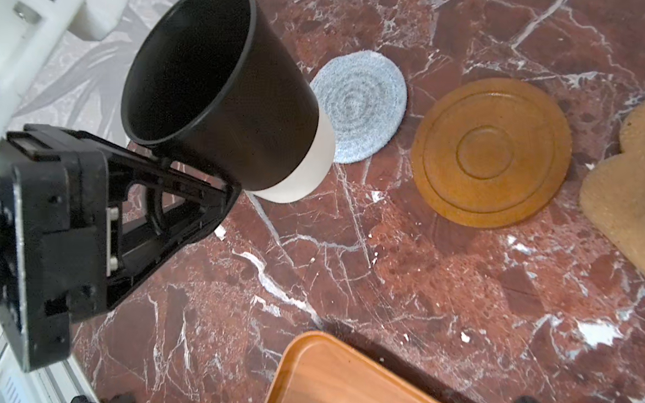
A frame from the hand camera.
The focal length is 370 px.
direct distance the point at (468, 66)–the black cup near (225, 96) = 23.5 centimetres.
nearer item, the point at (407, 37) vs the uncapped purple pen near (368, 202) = No uncapped purple pen visible.
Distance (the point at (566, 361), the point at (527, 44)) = 21.7 centimetres.
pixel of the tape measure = Not found.
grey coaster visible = YES.
